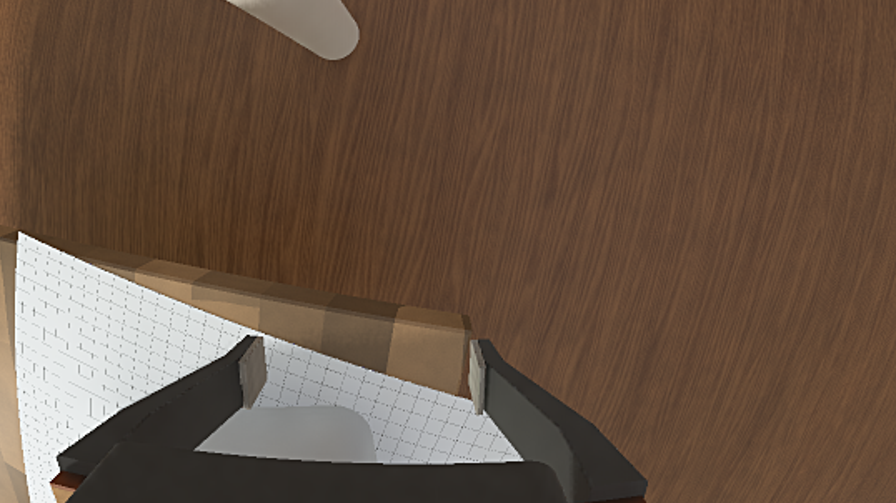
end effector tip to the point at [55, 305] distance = 280 mm
